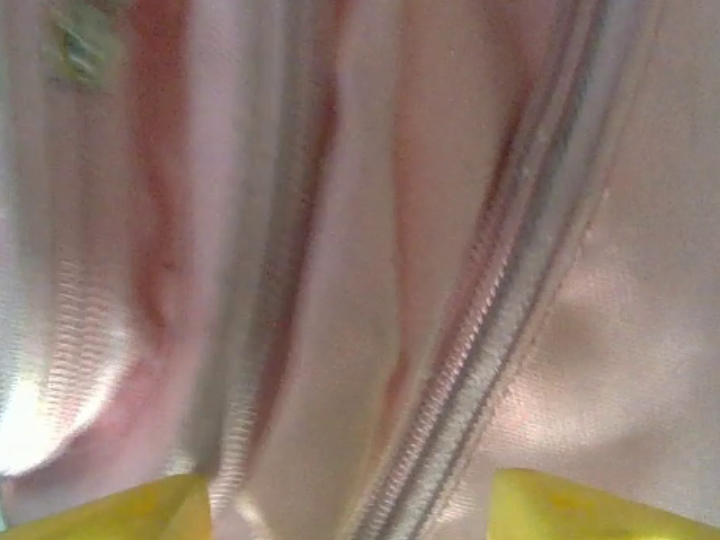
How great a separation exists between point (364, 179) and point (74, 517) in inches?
2.46

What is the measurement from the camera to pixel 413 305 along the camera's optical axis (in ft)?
0.346

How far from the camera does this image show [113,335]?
0.097 meters

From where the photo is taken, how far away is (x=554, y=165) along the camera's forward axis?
10.7cm

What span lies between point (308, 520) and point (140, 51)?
0.083m

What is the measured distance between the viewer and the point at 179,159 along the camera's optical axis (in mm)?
99

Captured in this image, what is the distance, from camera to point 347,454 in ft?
0.350

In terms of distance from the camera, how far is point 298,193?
0.097 meters

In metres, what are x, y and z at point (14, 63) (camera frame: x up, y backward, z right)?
(0.031, -0.089, -0.051)

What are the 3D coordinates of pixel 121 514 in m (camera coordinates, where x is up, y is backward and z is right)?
(-0.030, -0.075, -0.030)

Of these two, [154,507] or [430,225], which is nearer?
[154,507]

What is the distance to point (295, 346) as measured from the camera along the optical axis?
0.102 m

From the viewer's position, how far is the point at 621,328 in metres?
0.130

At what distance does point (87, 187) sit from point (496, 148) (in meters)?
0.068

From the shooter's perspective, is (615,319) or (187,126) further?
(615,319)

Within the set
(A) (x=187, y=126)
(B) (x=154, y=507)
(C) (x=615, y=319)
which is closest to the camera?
(B) (x=154, y=507)

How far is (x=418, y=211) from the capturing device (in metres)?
0.105

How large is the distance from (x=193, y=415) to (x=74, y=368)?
20 mm

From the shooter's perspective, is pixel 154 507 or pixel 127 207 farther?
pixel 127 207

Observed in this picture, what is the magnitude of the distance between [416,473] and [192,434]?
0.040 meters

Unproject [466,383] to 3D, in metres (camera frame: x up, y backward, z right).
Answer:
(-0.020, -0.108, 0.018)

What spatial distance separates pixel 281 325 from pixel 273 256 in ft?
0.039

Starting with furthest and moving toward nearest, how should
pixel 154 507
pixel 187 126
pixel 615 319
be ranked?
pixel 615 319, pixel 187 126, pixel 154 507
